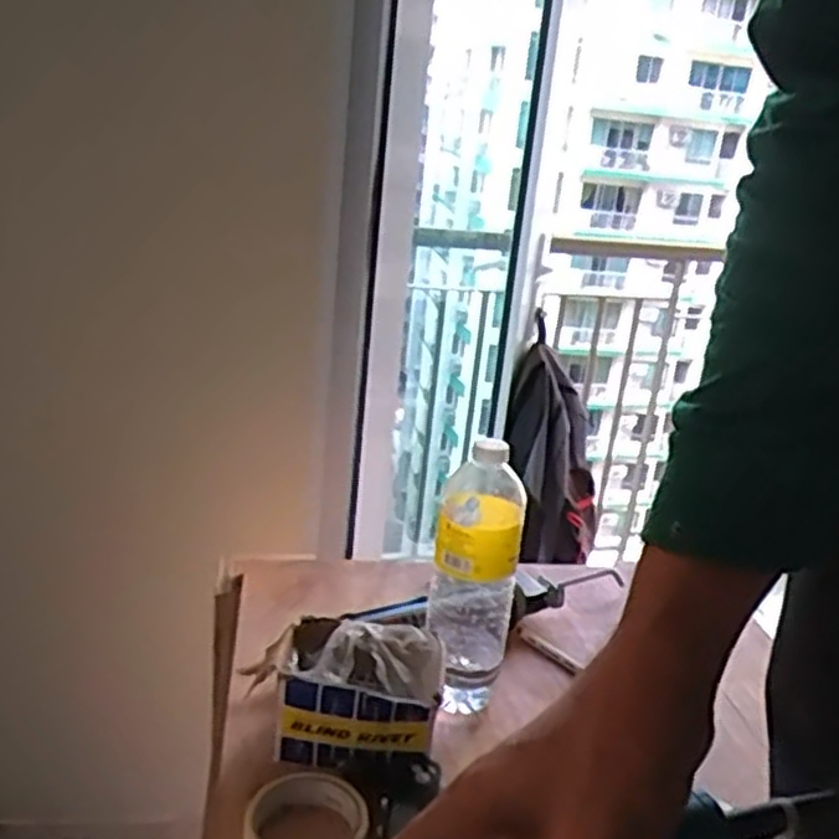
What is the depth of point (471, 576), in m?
0.767
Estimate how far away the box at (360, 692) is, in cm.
74.6
